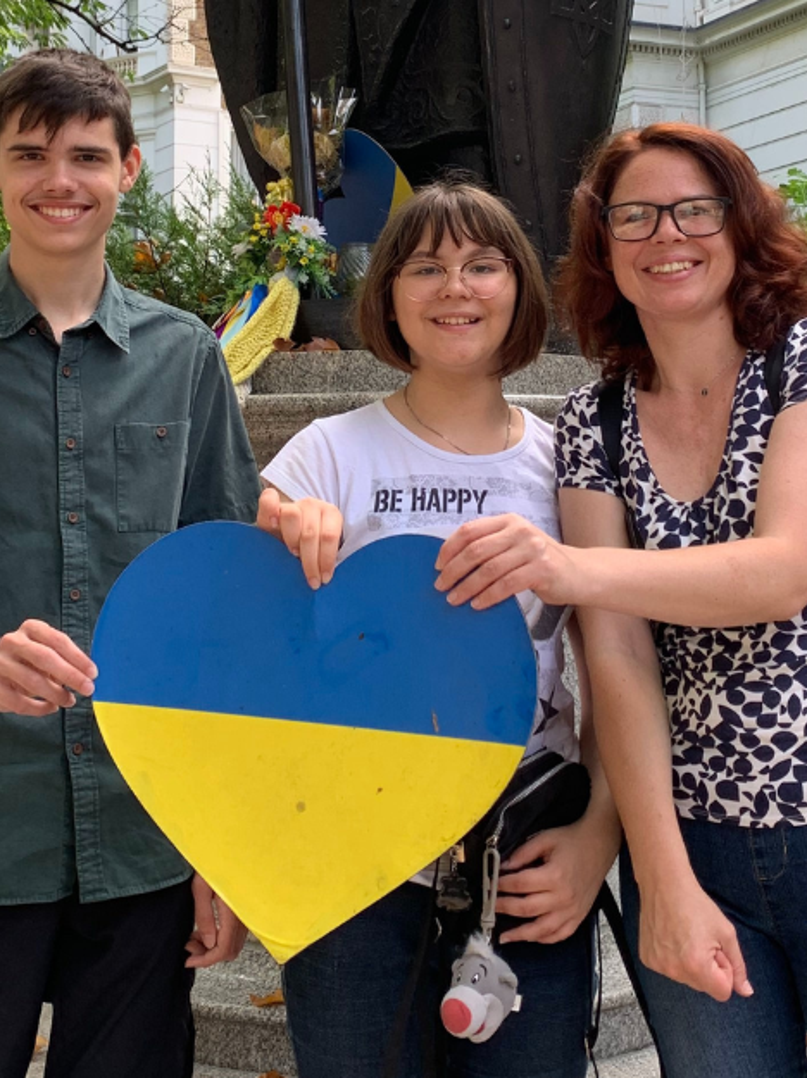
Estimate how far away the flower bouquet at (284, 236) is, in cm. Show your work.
Opposite edges: (271, 183), (330, 293)
True span: about 33.3 cm
Span in the image = sqrt((330 - 271)^2 + (293 - 183)^2) = 125 px
Focal length: about 1280 px
Depth = focal length * true span / span in the image = 1280 * 33.3 / 125 = 341.0 cm
